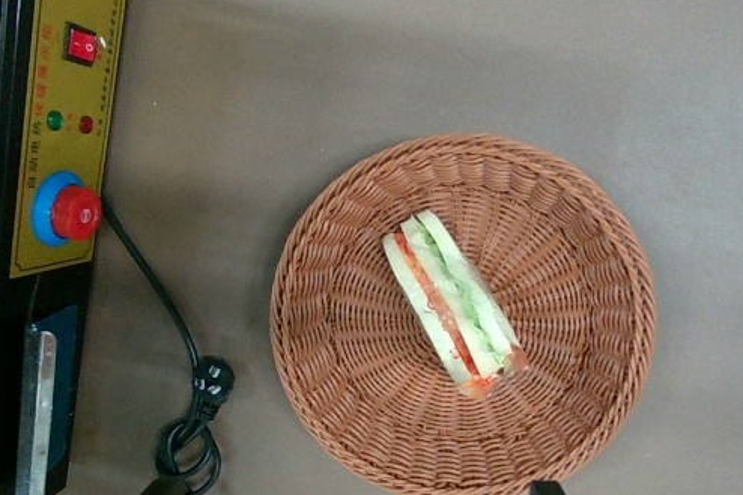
To tow the reddish-brown basket located at [557, 252] further from the centre of the photo, which side of it should the rope be tied to, left or right?
A. right
B. left
Answer: A.
Which side border of the image, left or right, has more space between it and the reddish-brown basket located at [557, 252]?
A. right
B. left
Answer: B.
